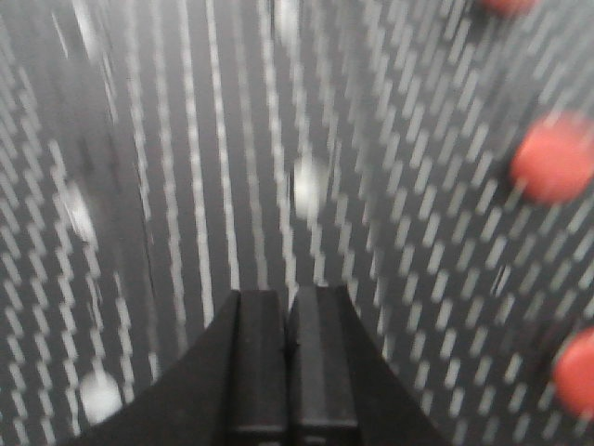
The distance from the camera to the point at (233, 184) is 25.1 centimetres.
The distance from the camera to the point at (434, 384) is 23.7 centimetres.
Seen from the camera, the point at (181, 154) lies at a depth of 25.2 centimetres.
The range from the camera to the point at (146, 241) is 25.5 centimetres.
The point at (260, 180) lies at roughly 24.9 centimetres from the camera.
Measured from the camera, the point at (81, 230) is 25.7 centimetres away.
